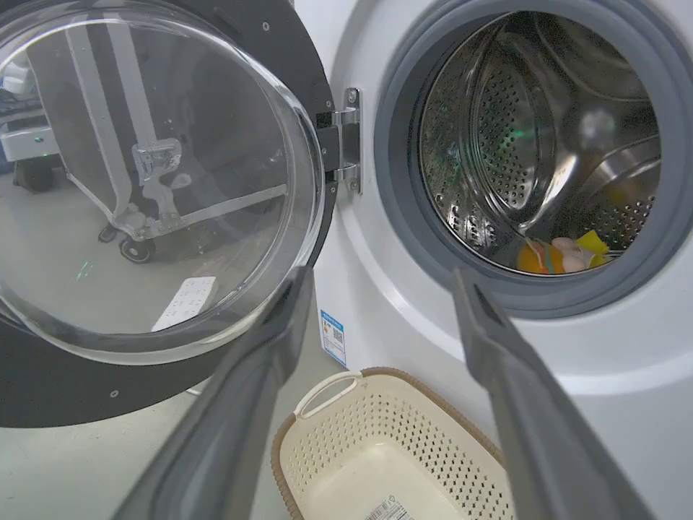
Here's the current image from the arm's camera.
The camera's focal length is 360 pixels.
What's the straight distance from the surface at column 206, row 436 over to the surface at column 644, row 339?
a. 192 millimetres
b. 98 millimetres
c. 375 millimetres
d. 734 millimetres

c

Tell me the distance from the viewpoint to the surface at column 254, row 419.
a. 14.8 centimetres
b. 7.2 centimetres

b

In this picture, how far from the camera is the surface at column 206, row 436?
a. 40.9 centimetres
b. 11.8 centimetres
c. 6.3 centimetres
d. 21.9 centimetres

c

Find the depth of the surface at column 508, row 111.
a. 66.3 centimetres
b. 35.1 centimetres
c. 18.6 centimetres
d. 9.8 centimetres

a

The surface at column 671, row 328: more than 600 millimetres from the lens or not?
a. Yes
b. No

b

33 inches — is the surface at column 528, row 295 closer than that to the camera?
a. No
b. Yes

b

